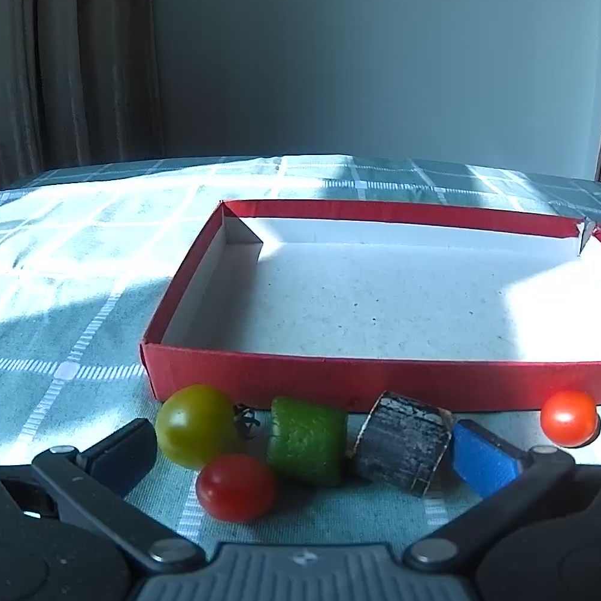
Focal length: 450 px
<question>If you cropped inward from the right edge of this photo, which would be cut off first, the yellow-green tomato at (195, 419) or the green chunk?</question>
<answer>the green chunk</answer>
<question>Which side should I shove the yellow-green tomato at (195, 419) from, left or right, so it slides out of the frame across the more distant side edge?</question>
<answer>left</answer>
